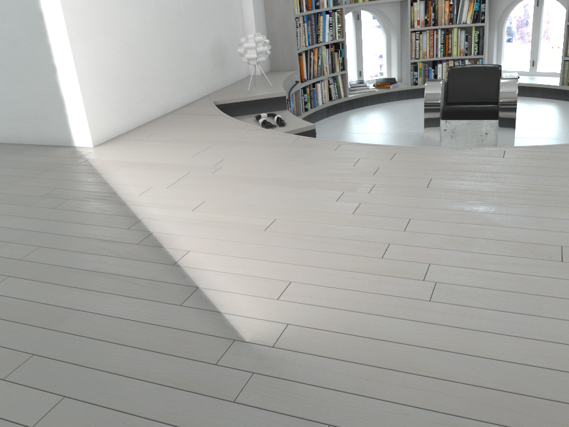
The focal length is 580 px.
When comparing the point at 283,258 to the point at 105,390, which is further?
the point at 283,258

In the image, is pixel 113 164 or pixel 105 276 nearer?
pixel 105 276

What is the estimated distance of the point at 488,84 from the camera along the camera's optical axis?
5.63 m

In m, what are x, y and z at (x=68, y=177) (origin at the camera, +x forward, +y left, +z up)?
(3.64, 1.36, 0.23)

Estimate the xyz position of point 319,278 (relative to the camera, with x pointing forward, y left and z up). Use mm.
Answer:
(2226, -135, -248)

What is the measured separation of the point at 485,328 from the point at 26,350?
4.99ft

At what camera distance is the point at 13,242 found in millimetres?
2801

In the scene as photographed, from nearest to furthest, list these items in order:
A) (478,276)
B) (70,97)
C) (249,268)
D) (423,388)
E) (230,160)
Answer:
(423,388)
(478,276)
(249,268)
(230,160)
(70,97)

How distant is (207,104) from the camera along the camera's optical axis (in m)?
5.23

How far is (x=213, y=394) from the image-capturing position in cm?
168

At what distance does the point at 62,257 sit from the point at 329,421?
5.17ft

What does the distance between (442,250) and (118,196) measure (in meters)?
1.83

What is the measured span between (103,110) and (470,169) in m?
2.70

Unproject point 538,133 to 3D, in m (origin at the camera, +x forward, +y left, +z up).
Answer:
(5.81, -2.56, 0.80)

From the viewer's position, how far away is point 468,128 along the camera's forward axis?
539cm

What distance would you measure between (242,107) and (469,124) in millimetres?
2128

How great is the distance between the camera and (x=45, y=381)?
1.80m

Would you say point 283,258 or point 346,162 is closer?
point 283,258

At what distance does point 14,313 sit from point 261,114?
346cm

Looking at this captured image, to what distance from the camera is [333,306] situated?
2041mm

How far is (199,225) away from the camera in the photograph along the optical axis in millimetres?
2786

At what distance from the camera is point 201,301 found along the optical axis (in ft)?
7.05

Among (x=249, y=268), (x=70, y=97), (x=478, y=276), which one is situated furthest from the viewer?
(x=70, y=97)
